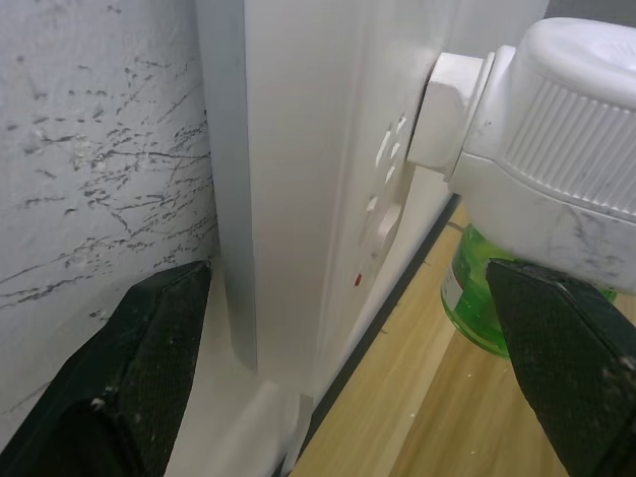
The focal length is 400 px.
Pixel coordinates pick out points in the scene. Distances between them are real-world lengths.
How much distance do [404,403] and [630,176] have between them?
26.0 centimetres

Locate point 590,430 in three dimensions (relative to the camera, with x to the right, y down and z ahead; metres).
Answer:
(0.043, 0.031, 0.063)

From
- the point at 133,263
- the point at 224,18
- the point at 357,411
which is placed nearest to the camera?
the point at 224,18

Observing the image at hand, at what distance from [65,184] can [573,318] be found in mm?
88

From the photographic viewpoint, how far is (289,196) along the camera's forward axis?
75mm

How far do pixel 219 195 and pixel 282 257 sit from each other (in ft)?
0.06

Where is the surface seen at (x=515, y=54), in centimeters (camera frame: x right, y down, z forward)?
(4.2, -3.9, 8.5)

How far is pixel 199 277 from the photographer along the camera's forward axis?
3.65 inches

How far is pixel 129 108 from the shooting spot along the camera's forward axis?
68mm

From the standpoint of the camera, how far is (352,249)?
9.7cm

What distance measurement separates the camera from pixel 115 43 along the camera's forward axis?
62mm

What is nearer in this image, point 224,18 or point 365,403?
point 224,18

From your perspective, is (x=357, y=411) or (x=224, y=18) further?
(x=357, y=411)

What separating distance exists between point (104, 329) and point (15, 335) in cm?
1.5

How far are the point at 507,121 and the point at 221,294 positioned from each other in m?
0.08

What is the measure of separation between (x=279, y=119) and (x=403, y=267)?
0.34 metres

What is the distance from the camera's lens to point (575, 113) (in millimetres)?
70

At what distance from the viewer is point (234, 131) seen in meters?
0.07

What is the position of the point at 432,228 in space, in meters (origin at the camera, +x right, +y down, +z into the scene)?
(0.127, -0.011, 0.448)

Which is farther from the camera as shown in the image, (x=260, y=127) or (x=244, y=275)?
(x=244, y=275)

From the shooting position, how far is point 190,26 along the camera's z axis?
6.9 cm

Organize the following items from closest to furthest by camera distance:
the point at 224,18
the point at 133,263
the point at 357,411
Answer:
the point at 224,18, the point at 133,263, the point at 357,411

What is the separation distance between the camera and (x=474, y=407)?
29.3cm
